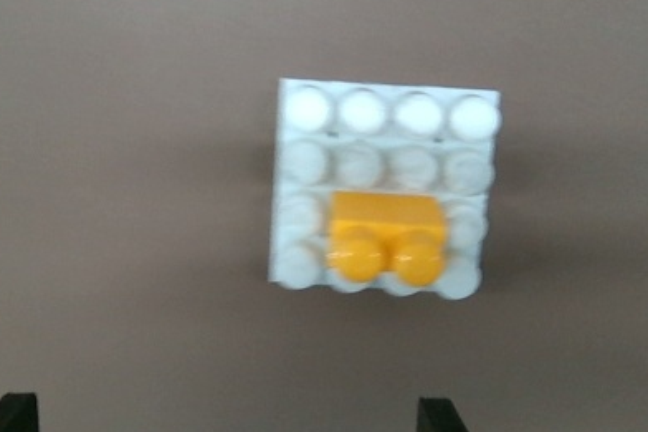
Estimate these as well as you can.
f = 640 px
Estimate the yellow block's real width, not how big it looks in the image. 0.064 metres
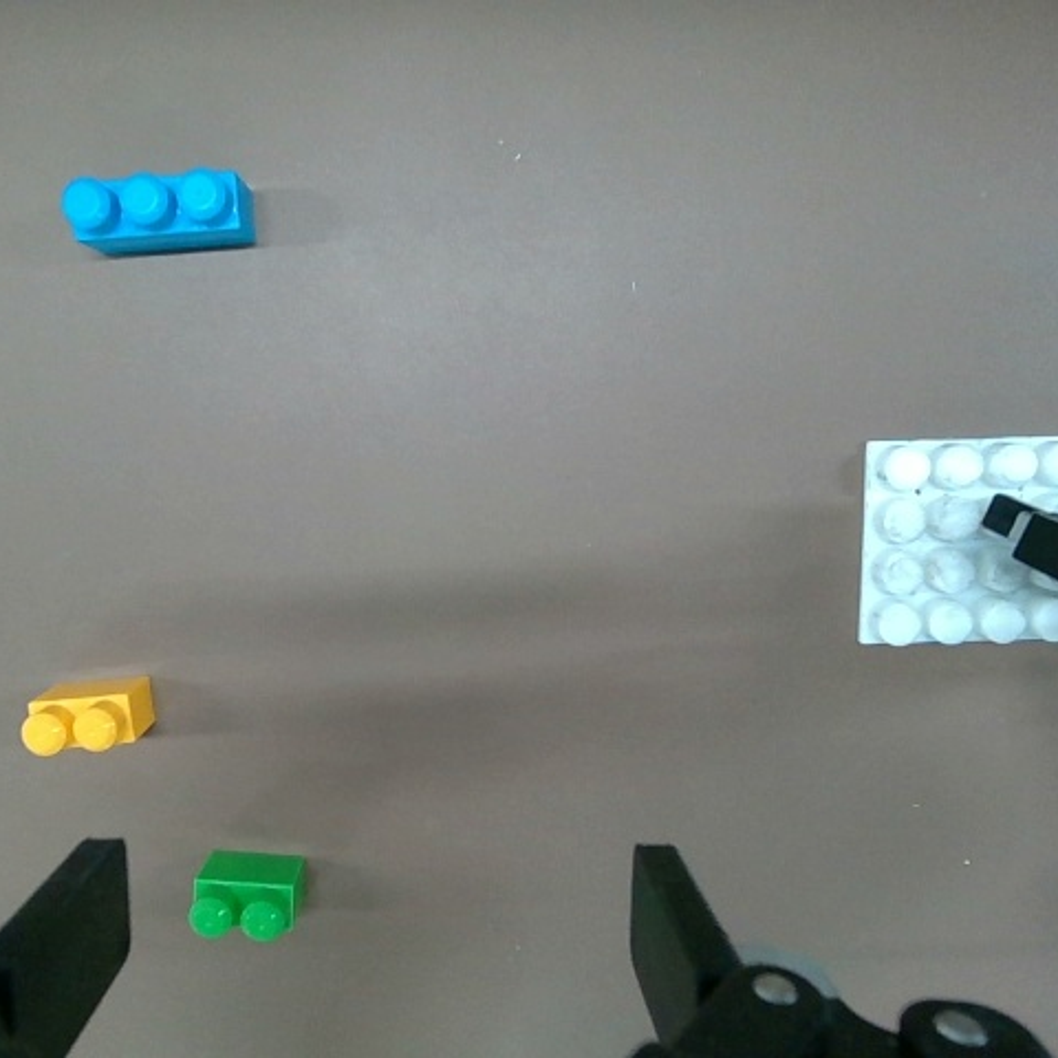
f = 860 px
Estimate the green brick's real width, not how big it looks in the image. 0.068 metres
